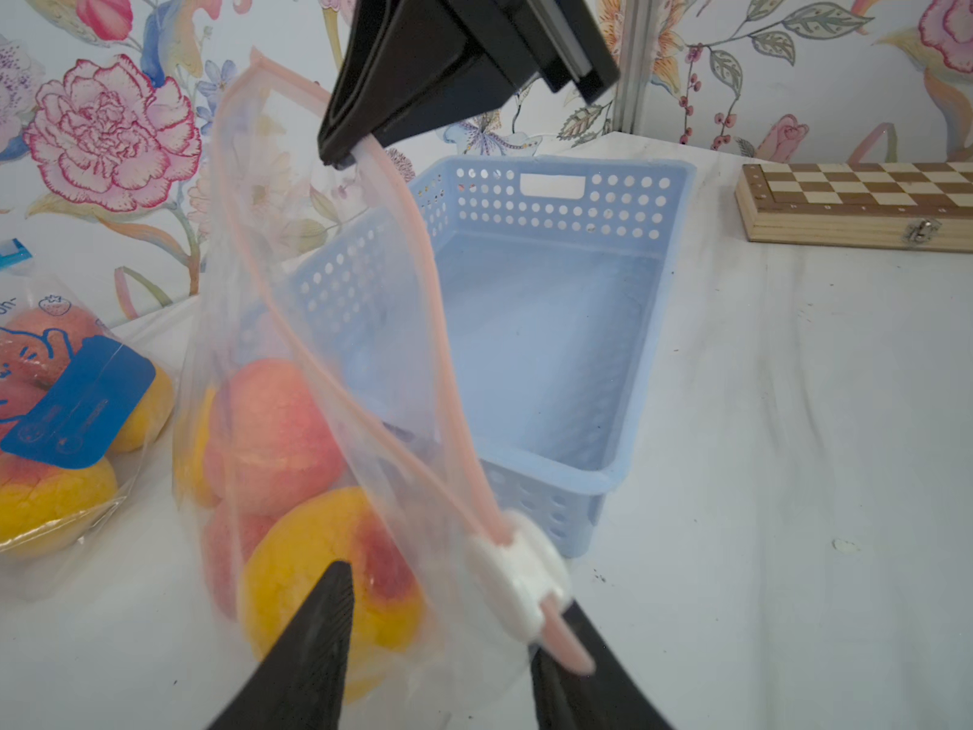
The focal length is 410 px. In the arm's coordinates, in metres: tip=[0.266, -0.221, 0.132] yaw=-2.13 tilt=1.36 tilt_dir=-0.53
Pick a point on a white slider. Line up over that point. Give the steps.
White slider: pixel (518, 581)
Spot straight below the gripper: (477, 724)
Error right in the picture ≈ 0.016 m
Error up in the picture ≈ -0.011 m, ignoring height (the point only appears above the landing spot because of the viewpoint)
Picture right, in the arm's axes = (cos(yaw), sin(yaw)) = (cos(-2.13), sin(-2.13)) = (-0.531, -0.848)
Picture up, in the arm's axes = (-sin(yaw), cos(yaw)) = (0.848, -0.531)
Move = error right × picture right + error up × picture up = 0.016 × (-0.531, -0.848) + (-0.011) × (0.848, -0.531) = (-0.018, -0.008) m
Goal = tip + move = (0.266, -0.221) + (-0.018, -0.008) = (0.248, -0.229) m
Distance to move = √((-0.018)² + (-0.008)²) = 0.01970 m
Lined up before the move (within 0.02 m)? 0.01970 < 0.02, so yes
